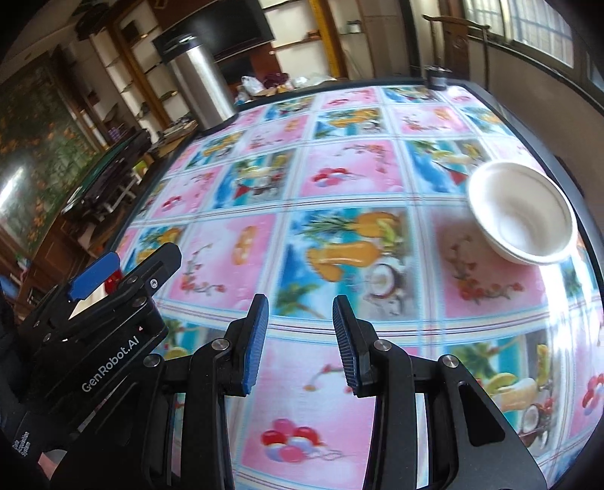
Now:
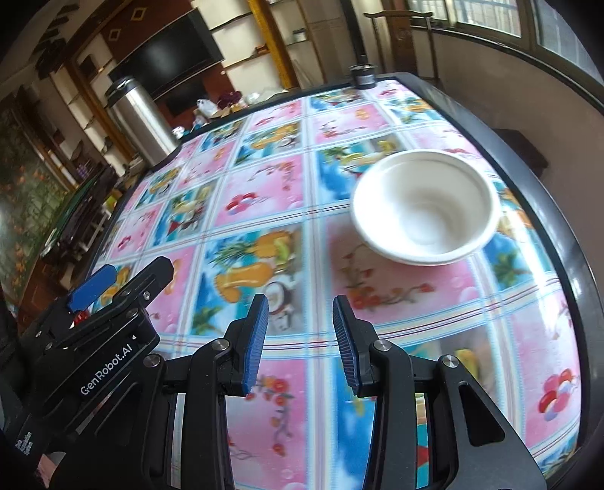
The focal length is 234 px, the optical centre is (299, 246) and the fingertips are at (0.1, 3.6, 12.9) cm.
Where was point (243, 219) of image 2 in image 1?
[336, 194]
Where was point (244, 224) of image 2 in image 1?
[338, 199]
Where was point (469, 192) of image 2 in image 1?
[551, 208]
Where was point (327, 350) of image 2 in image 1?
[438, 338]
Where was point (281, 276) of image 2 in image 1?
[388, 259]
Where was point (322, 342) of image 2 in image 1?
[435, 330]
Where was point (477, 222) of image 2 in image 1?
[558, 235]
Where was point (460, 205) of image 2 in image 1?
[542, 218]
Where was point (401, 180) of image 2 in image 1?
[498, 185]
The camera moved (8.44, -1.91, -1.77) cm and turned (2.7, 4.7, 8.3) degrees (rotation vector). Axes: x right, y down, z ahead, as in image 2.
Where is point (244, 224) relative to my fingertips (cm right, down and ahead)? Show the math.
Match in image 1: (338, 199)
Lens distortion: small
Without the rotation = (338, 199) rotated by (-2.7, -4.7, -8.3) degrees = (312, 207)
Shift in x = 312 - 244 = 68 px
Pixels from centre = 312 - 299 = 13 px
Depth = (focal length * move right - pixels from centre * move ahead) / shift = (234 * 8.44 - 13 * (-1.77)) / 68 = (1974.96 - (-23.01)) / 68 = 1997.97 / 68 = 29.4 cm
Right of the camera ≈ -7.1 cm
Down from the camera ≈ -2.8 cm
From the fingertips = (right, down, depth) - fingertips = (-7.1, -2.8, 29.4) - (0.1, 3.6, 12.9) = (-7.2, -6.4, 16.5) cm
If I closed now, would that point be between the fingertips? no
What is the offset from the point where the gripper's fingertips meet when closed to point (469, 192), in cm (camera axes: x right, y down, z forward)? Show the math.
Match in image 1: (551, 208)
Lens distortion: too large to triangulate
Estimated depth ≈ 16.9 cm
Right of the camera ≈ 15.6 cm
Down from the camera ≈ -5.0 cm
From the fingertips = (right, down, depth) - fingertips = (15.6, -5.0, 16.9) - (0.1, 3.6, 12.9) = (15.5, -8.6, 4.0) cm
If I closed now, would that point be between the fingertips? no
